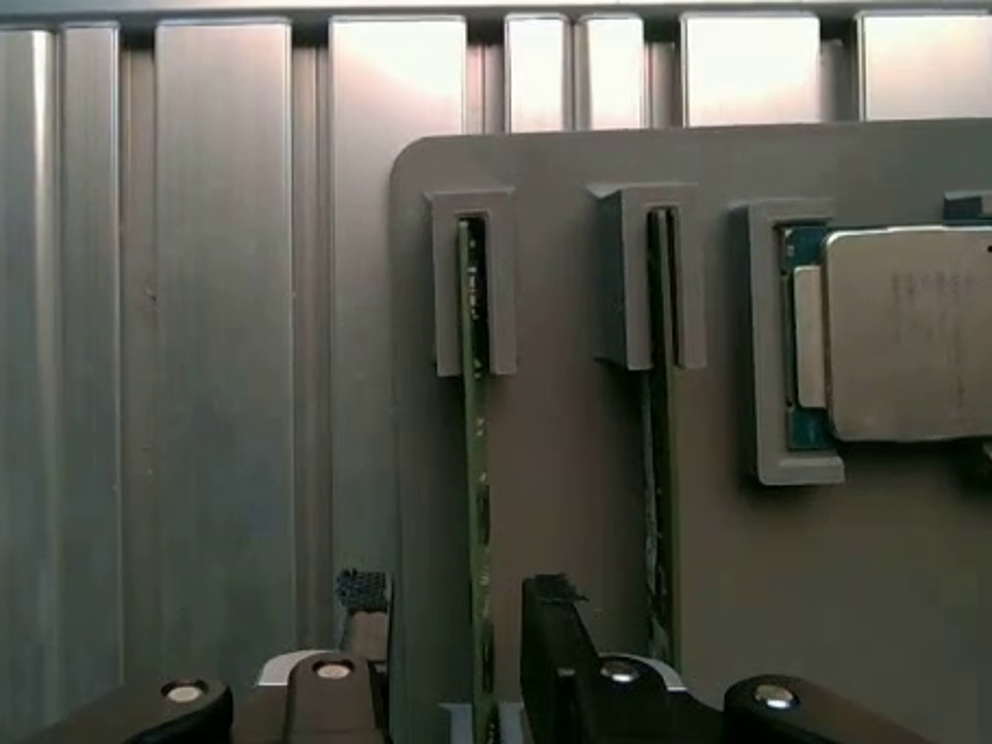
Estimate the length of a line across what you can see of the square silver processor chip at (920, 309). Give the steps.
Real span: about 4.3 cm
Edge pixels: (917, 227), (925, 440)
Span in pixels = sqrt((925 - 917)^2 + (440 - 227)^2) = 213 px
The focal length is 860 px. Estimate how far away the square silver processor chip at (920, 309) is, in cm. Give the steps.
Distance = focal length * real span / span in pixels = 860 * 4.3 / 213 = 17.4 cm
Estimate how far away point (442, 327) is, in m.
0.165
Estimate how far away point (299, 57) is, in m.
0.200
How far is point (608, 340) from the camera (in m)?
0.180
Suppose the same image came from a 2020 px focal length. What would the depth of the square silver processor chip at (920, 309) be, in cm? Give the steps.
Distance = focal length * real span / span in pixels = 2020 * 4.3 / 213 = 40.8 cm
